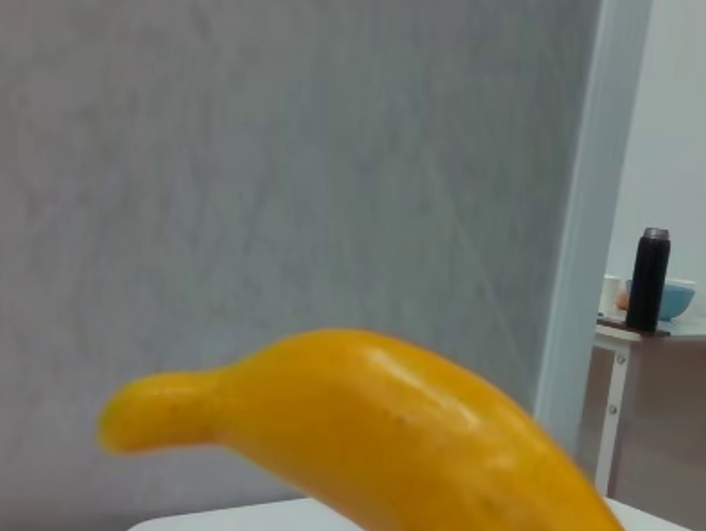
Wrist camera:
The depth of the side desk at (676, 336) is 84.1 in.
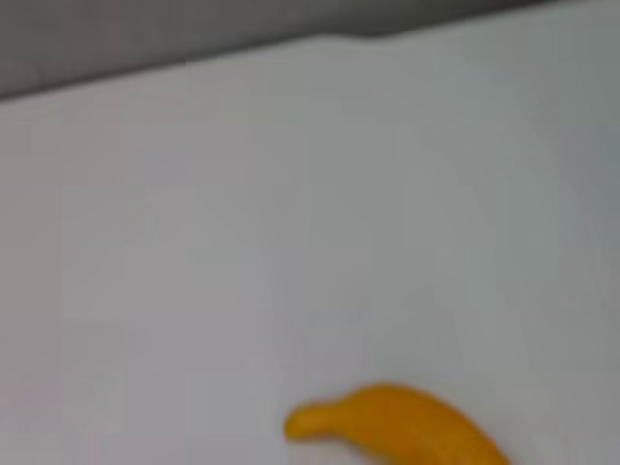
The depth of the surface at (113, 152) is 18.7 in.
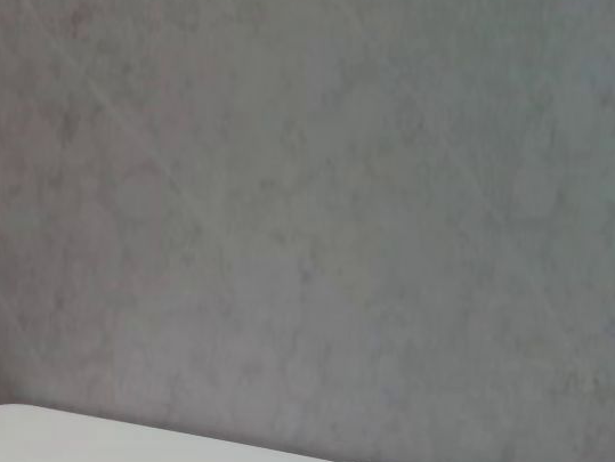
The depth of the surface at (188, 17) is 22.3 in.
